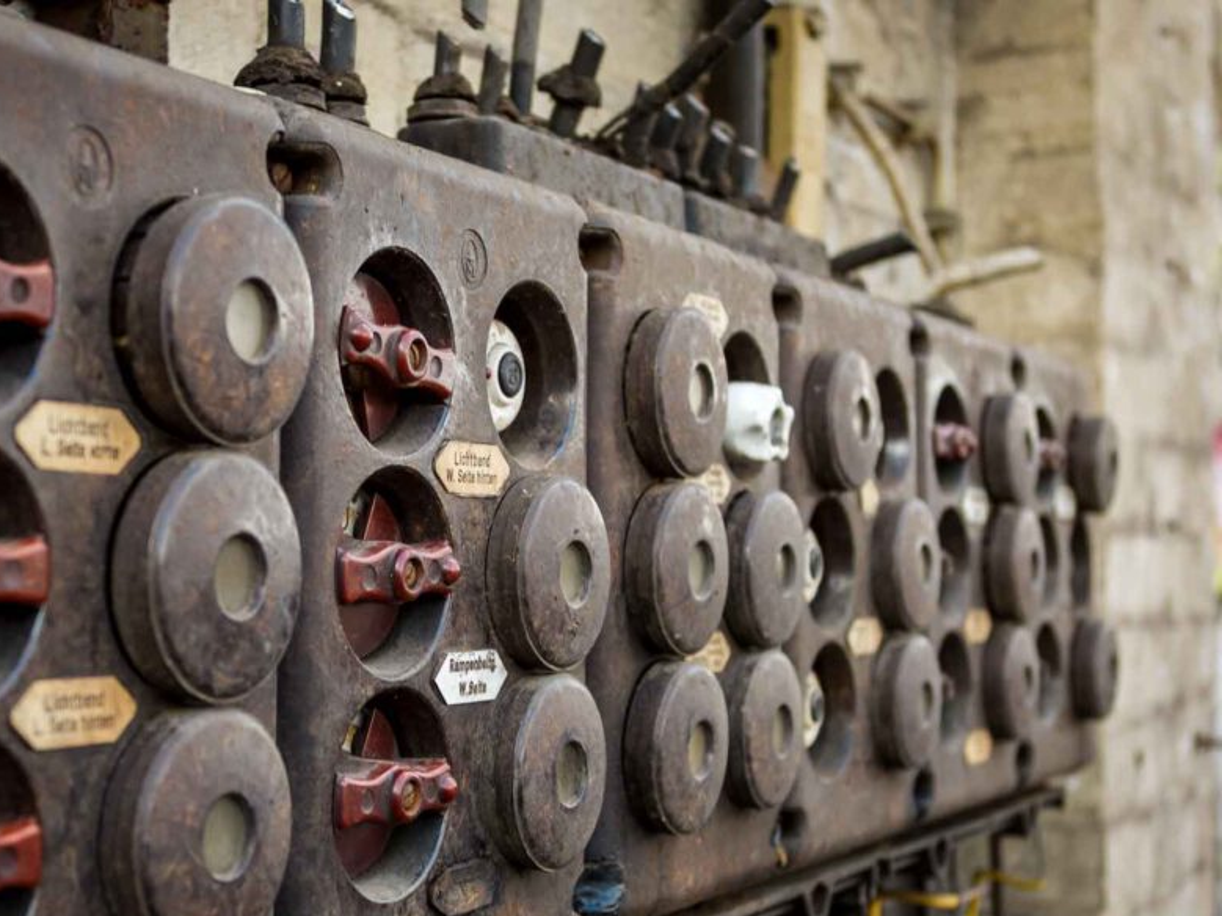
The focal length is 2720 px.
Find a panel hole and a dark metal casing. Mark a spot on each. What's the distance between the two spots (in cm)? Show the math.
Panel hole: at (396, 844), depth ≈ 91.2 cm
Dark metal casing: at (530, 491), depth ≈ 95.9 cm
Difference in the image plane ≈ 12.8 cm
Depth difference = 95.9 - 91.2 = 4.7 cm
Distance = √(difference in the image plane² + depth difference²) = √(12.8² + 4.7²) = 13.6 cm
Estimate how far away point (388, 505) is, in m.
0.92
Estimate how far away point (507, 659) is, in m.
0.95
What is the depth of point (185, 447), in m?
0.81
